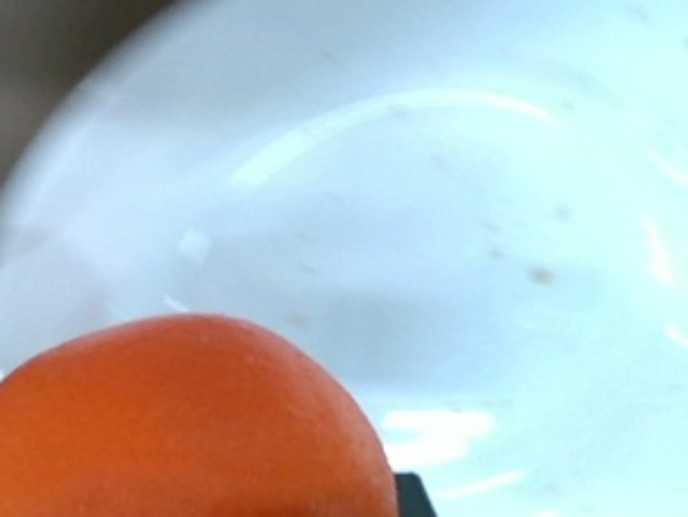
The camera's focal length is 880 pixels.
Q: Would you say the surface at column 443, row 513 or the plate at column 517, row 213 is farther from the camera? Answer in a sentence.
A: Of the surface at column 443, row 513 and the plate at column 517, row 213, the more distant from the viewpoint is the surface at column 443, row 513.
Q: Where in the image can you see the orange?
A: column 170, row 506
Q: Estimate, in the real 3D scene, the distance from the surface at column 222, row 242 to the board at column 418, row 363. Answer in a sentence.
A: I don't see any board in this image.
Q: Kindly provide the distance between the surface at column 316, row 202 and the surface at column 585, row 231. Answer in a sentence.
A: The real-world distance between the surface at column 316, row 202 and the surface at column 585, row 231 is approximately 7.5 centimeters.
